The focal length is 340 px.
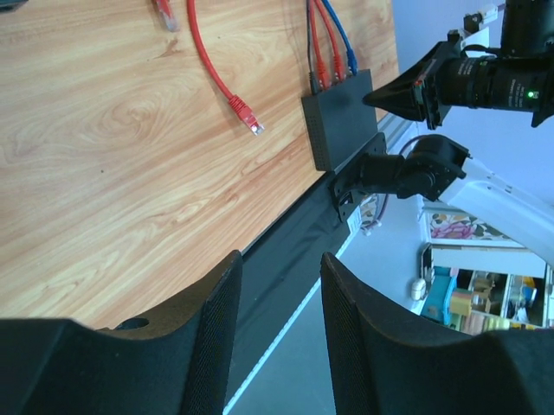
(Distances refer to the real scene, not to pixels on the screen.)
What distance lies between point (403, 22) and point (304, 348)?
637mm

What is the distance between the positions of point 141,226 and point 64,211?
2.26 inches

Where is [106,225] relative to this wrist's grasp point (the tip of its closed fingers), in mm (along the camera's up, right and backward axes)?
(9, -128, -97)

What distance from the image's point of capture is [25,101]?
20.1 centimetres

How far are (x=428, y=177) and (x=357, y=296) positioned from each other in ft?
1.331

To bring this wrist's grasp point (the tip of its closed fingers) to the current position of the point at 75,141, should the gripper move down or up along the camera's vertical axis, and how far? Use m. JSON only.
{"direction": "up", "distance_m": 0.067}

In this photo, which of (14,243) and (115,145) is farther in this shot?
(115,145)

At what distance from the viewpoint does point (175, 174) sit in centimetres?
28.8

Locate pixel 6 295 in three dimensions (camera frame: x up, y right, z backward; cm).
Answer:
(-5.2, -16.8, -20.3)

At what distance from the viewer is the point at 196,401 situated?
7.2cm

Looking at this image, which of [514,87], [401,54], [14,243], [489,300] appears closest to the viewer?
[14,243]

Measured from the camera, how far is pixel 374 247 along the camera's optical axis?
642 mm

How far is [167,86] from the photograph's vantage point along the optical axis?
274mm

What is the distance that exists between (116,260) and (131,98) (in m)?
0.123

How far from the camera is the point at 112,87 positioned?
9.44 inches

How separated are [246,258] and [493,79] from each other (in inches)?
13.15

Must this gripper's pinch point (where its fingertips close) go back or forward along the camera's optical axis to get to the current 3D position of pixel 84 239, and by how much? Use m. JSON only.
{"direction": "forward", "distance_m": 0.085}

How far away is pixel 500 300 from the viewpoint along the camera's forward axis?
4.266m

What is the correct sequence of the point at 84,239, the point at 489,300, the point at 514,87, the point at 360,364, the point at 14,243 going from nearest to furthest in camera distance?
the point at 360,364 → the point at 14,243 → the point at 84,239 → the point at 514,87 → the point at 489,300

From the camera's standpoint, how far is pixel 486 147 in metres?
0.749

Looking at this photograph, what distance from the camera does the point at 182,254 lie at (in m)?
0.302

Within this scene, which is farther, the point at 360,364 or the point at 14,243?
the point at 14,243

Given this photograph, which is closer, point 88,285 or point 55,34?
point 55,34

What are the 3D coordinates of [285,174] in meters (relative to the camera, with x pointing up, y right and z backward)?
(0.043, 0.003, -0.410)

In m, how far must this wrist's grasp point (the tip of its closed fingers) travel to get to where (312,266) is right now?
0.325

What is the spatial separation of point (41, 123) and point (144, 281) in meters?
0.136

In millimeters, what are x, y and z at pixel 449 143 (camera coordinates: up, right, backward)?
(95, 236, -475)
